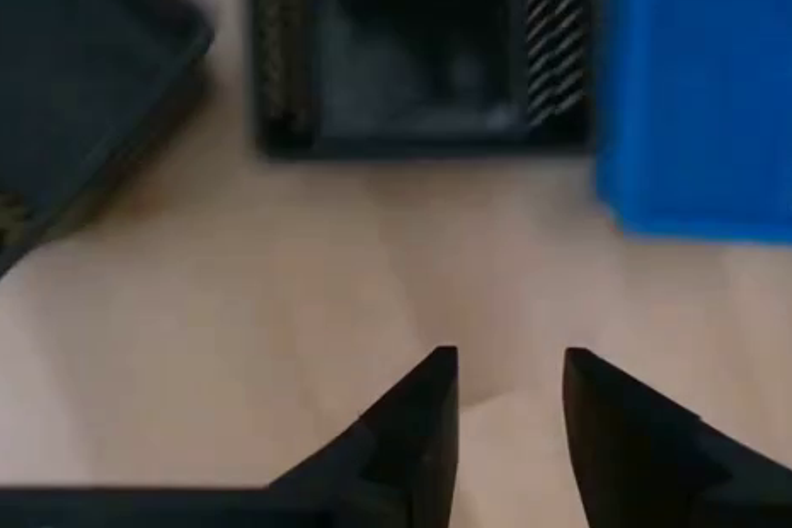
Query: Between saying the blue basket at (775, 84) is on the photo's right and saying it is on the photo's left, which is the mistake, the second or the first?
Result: The second.
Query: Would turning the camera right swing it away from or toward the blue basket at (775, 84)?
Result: Toward.
